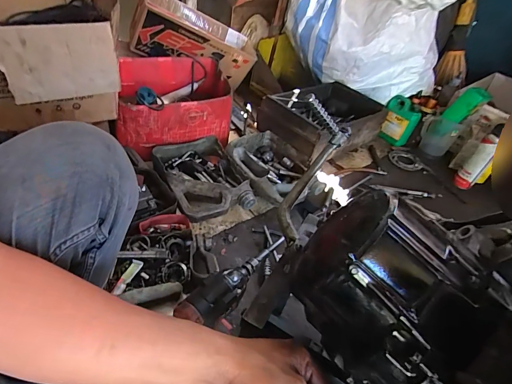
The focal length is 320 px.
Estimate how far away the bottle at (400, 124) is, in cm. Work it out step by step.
Opposite edges: (411, 99), (385, 141)
True size ≈ 19.8 cm
Size in the image = √((411 - 385)² + (141 - 99)²) = 49 px
Distance = focal length × true size / size in the image = 320 × 19.8 / 49 = 129.3 cm
